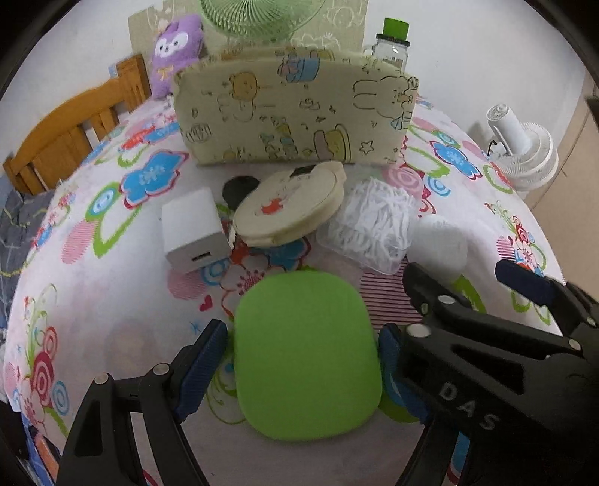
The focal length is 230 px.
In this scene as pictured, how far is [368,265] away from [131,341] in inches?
6.19

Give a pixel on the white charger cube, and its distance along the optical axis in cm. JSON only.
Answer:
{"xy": [192, 230], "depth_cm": 12.3}

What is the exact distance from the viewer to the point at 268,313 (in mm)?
115

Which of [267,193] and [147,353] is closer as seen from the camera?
[147,353]

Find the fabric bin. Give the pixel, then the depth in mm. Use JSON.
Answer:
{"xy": [295, 119], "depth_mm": 157}

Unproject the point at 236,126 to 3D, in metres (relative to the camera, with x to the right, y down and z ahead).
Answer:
(-0.054, -0.110, 0.160)

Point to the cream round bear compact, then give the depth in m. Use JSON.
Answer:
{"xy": [290, 203], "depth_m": 0.129}

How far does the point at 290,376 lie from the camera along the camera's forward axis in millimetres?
98

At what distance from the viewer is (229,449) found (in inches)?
3.33

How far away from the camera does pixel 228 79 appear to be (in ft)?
0.394

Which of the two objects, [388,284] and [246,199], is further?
[246,199]

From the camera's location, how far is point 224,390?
0.102m

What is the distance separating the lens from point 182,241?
4.69 inches

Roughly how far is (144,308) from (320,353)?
11.3cm

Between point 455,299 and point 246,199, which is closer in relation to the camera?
point 455,299

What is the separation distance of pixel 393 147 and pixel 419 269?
0.426 feet

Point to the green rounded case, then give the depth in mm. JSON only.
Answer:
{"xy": [305, 354], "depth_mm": 103}

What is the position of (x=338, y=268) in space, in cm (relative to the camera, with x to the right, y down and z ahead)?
(2.3, 0.5, 14.3)

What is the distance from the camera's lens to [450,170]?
219mm

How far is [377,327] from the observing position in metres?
0.124

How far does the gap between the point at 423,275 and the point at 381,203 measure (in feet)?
0.222
